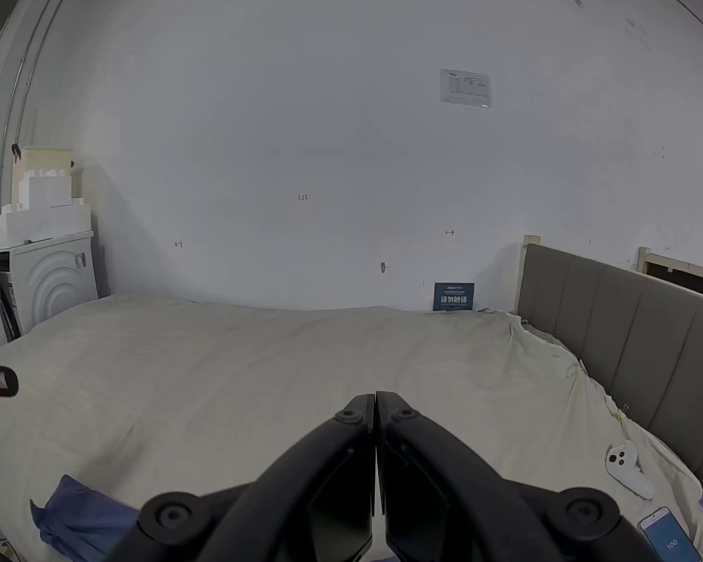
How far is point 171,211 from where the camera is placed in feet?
4.004

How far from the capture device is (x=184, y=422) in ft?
1.601

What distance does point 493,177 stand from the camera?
3.452 ft

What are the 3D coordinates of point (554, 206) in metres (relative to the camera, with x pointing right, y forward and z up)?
(0.901, 1.045, 0.333)

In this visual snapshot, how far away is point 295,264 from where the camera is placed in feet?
3.994

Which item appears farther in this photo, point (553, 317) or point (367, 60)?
point (367, 60)

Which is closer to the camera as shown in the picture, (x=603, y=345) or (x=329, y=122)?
(x=603, y=345)

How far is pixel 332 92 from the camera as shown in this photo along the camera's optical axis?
3.387ft

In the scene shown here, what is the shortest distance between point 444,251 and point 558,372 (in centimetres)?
68.0

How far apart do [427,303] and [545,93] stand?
44.39 inches

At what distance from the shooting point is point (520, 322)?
872 millimetres

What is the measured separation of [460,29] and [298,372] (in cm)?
149.0

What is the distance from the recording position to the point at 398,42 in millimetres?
946

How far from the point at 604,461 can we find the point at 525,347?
18.17 inches

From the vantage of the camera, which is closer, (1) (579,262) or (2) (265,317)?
(1) (579,262)

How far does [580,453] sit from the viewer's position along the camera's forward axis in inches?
13.69

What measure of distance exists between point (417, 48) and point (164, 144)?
49.87 inches

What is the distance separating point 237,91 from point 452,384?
1.398 metres

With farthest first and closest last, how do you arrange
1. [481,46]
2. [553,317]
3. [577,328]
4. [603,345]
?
[481,46] > [553,317] > [577,328] > [603,345]

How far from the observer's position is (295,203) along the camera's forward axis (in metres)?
1.158

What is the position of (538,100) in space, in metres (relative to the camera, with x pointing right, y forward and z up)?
(0.817, 0.935, 0.811)

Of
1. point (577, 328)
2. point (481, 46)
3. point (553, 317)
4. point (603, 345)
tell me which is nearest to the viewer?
point (603, 345)

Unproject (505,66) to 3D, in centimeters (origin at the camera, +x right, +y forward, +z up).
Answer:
(66.0, 91.5, 95.5)
